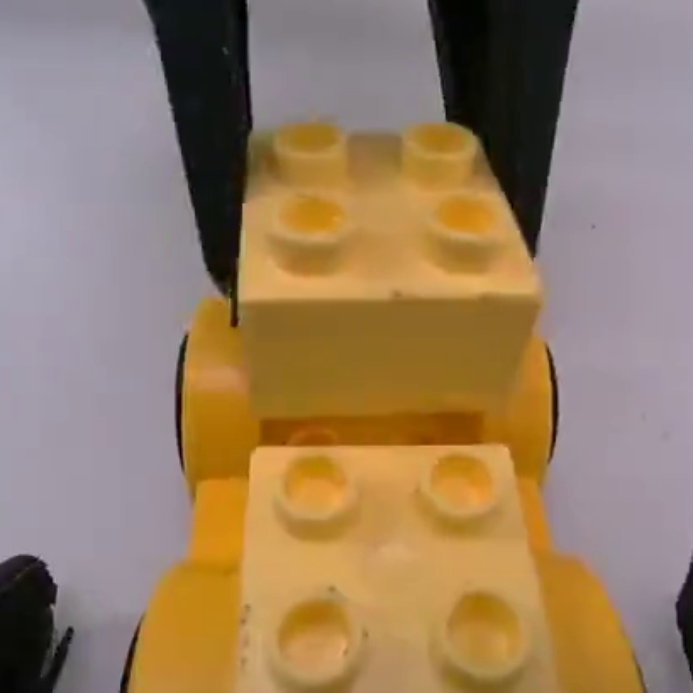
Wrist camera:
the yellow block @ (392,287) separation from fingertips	4.7 centimetres
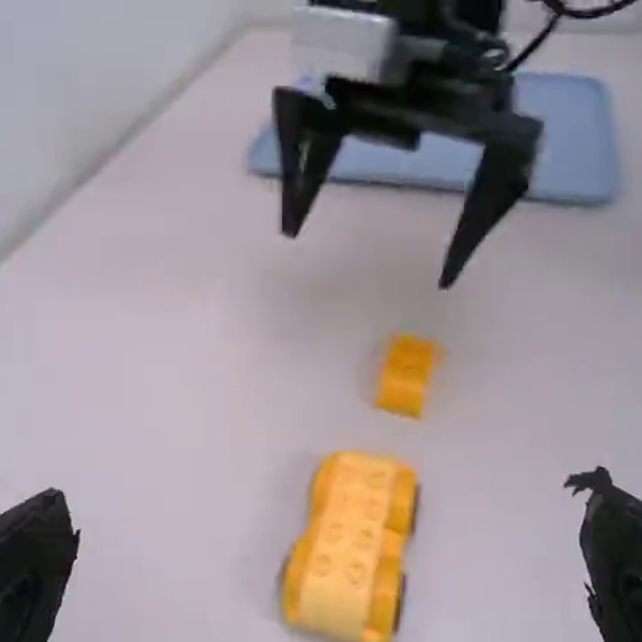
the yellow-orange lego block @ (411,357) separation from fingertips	25.9 centimetres
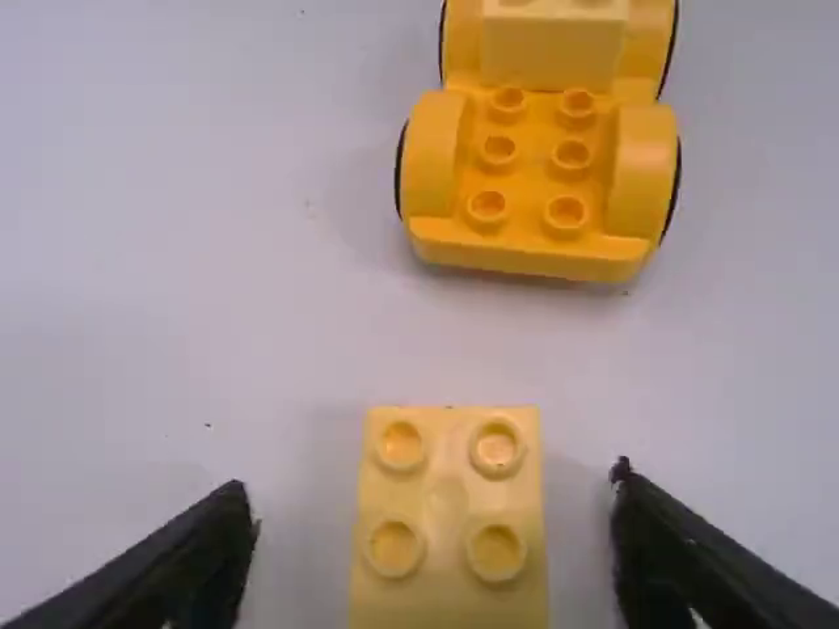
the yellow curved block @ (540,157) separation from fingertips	7.8 centimetres
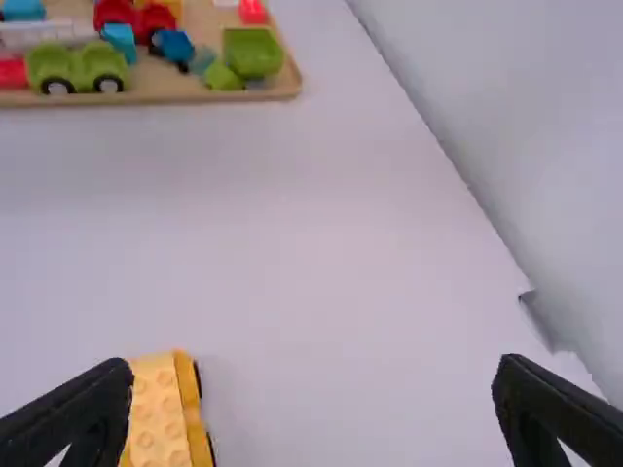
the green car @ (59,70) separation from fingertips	44.1 centimetres
